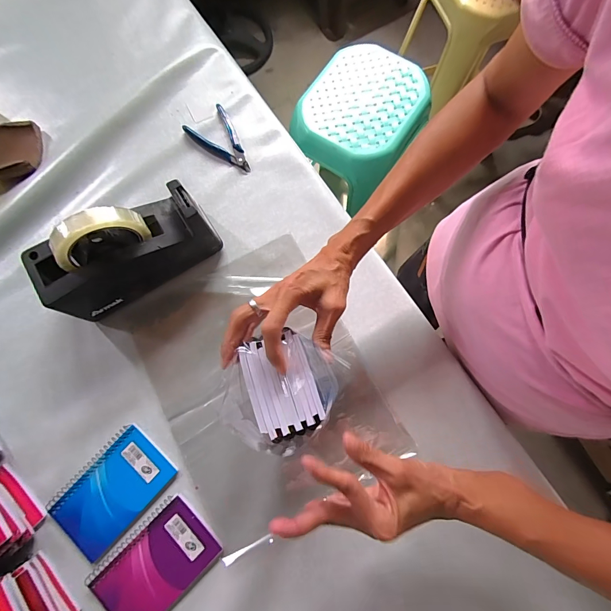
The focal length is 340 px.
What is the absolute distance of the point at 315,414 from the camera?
0.301m

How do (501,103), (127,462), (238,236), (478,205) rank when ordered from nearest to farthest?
1. (501,103)
2. (478,205)
3. (127,462)
4. (238,236)

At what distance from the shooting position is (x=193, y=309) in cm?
45.7

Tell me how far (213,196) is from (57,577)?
50.9cm

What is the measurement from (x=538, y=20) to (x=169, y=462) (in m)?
0.532

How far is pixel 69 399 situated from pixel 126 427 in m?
0.084

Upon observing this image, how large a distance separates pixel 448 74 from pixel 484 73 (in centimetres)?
89.7

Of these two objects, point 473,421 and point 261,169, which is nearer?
point 473,421

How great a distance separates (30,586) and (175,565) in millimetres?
149

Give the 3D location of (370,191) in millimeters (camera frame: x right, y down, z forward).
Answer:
(162, -286, 849)

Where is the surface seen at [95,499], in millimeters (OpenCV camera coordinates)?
(-251, 232, 405)

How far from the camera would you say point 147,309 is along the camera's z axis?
45.8cm

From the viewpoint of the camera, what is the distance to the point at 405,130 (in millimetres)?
813

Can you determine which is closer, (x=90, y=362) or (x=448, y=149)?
(x=448, y=149)

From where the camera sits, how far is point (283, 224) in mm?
489

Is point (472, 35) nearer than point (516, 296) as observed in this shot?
No

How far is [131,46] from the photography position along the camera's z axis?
58.3 cm

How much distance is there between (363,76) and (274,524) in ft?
3.151

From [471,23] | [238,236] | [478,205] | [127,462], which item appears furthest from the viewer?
[471,23]

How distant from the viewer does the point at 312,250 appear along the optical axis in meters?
0.477

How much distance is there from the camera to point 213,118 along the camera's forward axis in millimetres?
537

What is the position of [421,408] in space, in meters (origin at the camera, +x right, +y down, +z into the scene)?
(0.146, 0.130, 0.429)

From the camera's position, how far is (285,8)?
1.697 m
